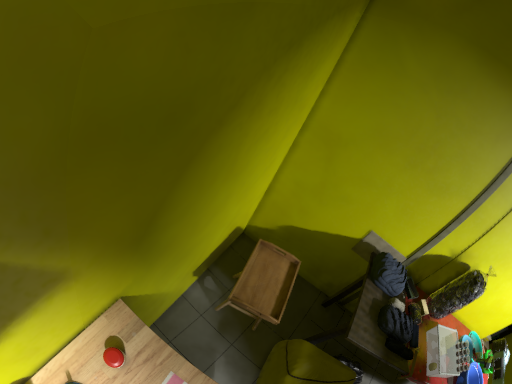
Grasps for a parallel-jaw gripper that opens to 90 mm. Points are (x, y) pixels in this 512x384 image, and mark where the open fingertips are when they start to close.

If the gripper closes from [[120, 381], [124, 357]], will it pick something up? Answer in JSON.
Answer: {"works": false, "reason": "finger_hits_object"}

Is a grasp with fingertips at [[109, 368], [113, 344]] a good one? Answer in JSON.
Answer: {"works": true}

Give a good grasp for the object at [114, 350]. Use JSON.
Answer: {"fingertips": [[112, 370], [118, 345]]}

